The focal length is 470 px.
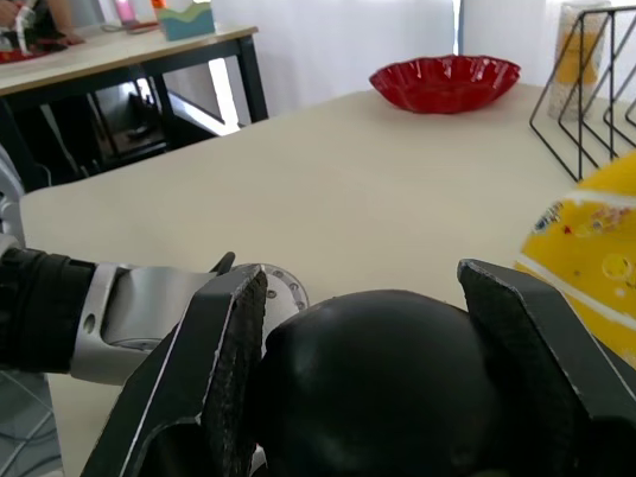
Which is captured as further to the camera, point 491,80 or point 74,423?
point 491,80

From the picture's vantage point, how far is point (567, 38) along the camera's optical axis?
564 mm

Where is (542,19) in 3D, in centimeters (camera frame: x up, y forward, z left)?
(37.1, 78.8, -38.1)

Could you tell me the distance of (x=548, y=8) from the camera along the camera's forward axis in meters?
0.773

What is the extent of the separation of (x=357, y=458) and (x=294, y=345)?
21 millimetres

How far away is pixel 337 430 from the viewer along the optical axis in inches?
2.54

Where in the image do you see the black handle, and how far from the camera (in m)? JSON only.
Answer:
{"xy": [370, 407], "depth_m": 0.065}

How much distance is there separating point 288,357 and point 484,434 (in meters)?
0.032

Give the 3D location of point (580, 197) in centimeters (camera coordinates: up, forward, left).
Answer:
(2.0, 22.3, -12.7)

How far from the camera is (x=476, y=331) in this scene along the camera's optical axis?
0.078 metres

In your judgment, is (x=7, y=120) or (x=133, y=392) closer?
(x=133, y=392)

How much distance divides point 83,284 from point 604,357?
232 millimetres

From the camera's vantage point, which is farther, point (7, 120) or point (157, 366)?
point (7, 120)

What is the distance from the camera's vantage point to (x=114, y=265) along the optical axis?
0.241 m

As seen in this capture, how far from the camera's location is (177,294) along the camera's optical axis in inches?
9.40

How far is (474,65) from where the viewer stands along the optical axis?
0.801 m

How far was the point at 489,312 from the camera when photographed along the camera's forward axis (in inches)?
3.29

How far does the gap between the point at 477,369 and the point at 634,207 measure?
191mm
